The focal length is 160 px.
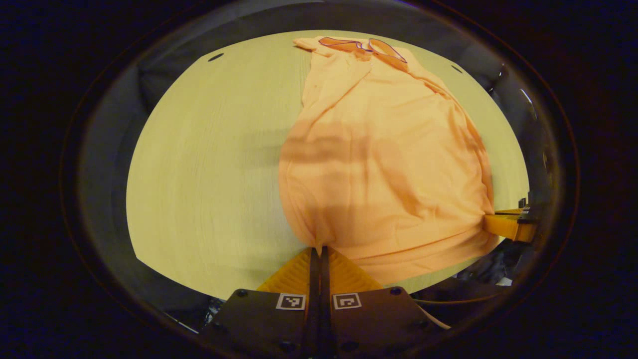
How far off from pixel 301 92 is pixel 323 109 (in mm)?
59

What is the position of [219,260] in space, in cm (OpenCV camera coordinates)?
(-12.1, 10.6, 14.5)

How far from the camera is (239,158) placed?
172mm

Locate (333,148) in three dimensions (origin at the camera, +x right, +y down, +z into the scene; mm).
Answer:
(16, -42, 167)

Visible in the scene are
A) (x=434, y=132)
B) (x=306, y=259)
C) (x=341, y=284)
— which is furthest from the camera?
(x=434, y=132)

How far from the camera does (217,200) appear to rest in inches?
6.36

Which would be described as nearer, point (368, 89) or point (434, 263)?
point (434, 263)

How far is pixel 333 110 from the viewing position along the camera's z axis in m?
0.178

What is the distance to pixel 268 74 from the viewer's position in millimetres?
213

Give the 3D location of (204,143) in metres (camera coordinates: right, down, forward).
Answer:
(-0.166, -0.066, 0.182)

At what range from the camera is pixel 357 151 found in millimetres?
166

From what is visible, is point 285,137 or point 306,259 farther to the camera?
point 285,137

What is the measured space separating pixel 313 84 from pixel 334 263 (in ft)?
0.836

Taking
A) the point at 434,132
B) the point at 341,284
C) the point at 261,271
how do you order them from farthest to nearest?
the point at 434,132, the point at 261,271, the point at 341,284

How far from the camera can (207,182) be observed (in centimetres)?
16.7

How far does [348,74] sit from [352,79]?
19mm

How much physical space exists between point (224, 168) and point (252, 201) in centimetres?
6.2

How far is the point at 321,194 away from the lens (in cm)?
15.7

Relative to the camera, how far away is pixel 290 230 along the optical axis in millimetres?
152

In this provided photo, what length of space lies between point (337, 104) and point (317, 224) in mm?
164

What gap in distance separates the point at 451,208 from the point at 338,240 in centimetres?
15.2

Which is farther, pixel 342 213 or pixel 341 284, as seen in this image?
pixel 342 213

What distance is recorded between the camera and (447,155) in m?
0.161
